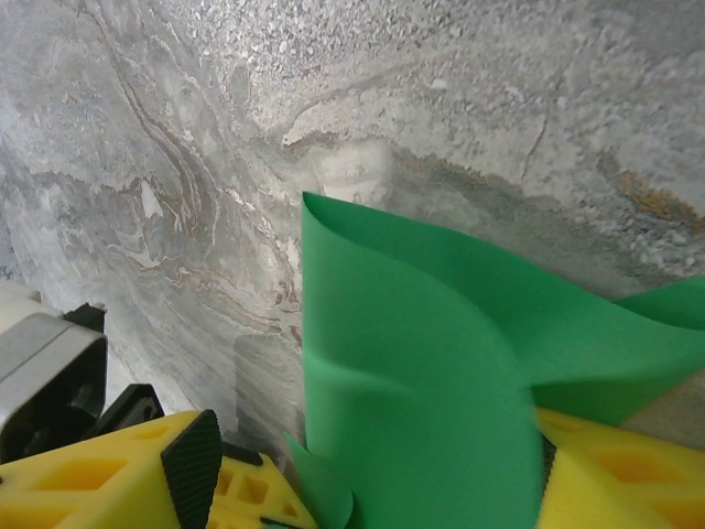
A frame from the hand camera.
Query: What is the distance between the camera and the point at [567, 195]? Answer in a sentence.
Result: The estimated depth of the point at [567, 195] from the camera is 7.2 cm.
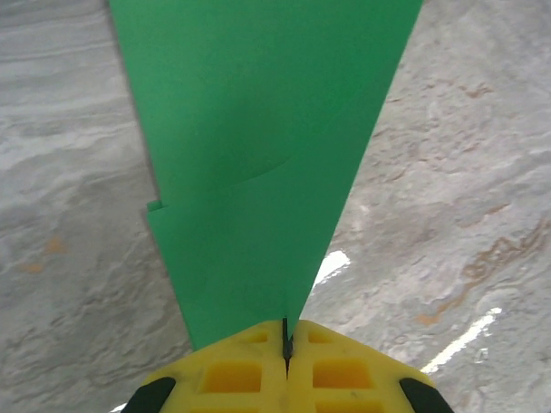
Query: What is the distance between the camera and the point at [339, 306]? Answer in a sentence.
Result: The estimated depth of the point at [339, 306] from the camera is 12.1 cm.
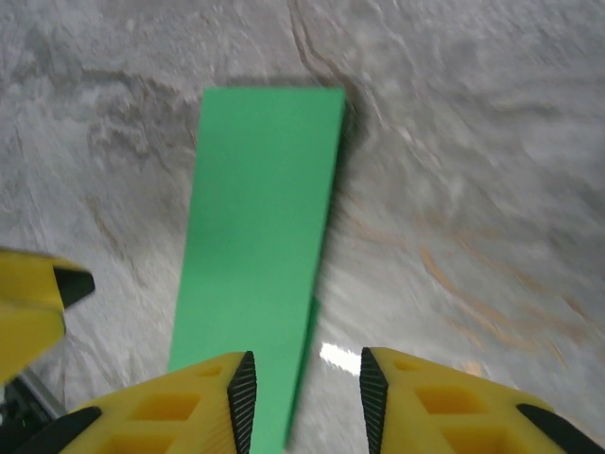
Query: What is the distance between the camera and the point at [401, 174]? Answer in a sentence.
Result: The estimated depth of the point at [401, 174] from the camera is 15.7 cm.
